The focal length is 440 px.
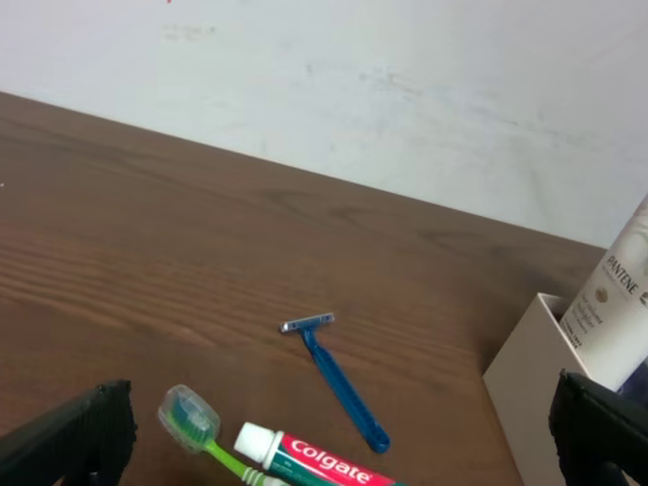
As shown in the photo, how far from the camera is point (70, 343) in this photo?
0.288m

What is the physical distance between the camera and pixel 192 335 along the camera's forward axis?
32.0 cm

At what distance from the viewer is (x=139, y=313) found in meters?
0.325

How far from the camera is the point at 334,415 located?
0.961 ft

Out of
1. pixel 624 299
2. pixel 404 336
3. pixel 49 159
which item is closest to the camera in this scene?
pixel 624 299

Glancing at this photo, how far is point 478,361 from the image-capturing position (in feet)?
1.222

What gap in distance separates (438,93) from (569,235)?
30.6cm

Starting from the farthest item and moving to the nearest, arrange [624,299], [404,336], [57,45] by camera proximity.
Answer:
1. [57,45]
2. [404,336]
3. [624,299]

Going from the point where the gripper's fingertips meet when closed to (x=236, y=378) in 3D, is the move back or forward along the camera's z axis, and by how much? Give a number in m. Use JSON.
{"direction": "forward", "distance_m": 0.202}

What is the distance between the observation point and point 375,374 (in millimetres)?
332

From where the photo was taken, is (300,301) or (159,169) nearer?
(300,301)

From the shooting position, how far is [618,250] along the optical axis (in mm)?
251

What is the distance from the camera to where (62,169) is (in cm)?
45.8

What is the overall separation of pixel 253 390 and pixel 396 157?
39.8 cm

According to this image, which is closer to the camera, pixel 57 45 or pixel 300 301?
pixel 300 301

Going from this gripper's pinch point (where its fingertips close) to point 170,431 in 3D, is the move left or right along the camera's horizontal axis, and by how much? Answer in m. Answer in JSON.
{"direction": "left", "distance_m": 0.087}

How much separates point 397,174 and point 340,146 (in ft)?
0.291

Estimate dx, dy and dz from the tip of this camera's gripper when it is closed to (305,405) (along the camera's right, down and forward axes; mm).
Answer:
(-13, 75, 198)

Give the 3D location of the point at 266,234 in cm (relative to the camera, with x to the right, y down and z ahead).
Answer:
(-5.9, -0.9, 45.6)

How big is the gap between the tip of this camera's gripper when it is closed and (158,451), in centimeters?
19.4

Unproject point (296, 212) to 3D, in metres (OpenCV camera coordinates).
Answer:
(-0.031, -0.035, 0.506)

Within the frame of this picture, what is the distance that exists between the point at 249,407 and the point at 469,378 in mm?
180

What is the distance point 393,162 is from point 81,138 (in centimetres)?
39.0

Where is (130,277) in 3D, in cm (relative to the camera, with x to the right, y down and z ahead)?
(-15.5, 2.8, 35.3)

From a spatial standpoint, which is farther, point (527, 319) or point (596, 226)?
point (596, 226)

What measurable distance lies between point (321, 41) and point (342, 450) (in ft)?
1.464

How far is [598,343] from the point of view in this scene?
0.254m
